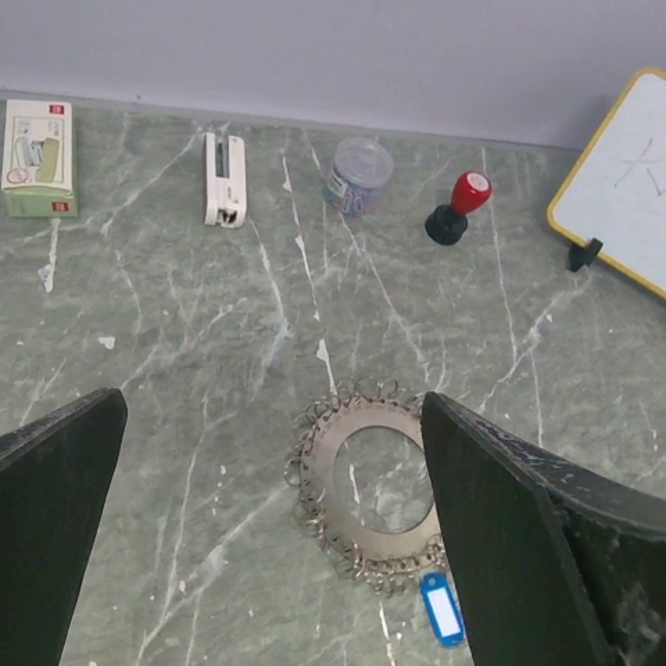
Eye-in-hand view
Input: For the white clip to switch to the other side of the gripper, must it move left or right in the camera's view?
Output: Right
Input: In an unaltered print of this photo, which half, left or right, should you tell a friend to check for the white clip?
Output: Left
